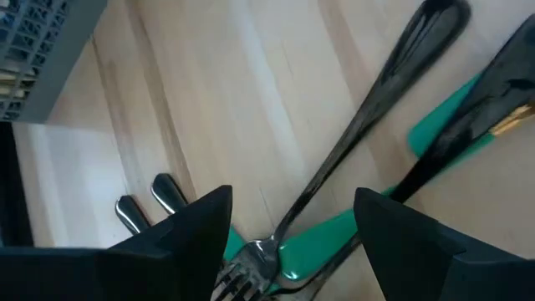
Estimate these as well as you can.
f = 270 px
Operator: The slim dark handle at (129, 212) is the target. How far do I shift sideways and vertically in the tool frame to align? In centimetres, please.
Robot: Shift 10.7 centimetres to the left and 4.7 centimetres down.
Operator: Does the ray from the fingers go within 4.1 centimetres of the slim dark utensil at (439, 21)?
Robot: no
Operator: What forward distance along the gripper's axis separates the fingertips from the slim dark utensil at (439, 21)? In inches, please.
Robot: I'd say 1.0 inches.
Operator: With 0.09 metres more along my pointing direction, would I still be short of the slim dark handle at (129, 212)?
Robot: no
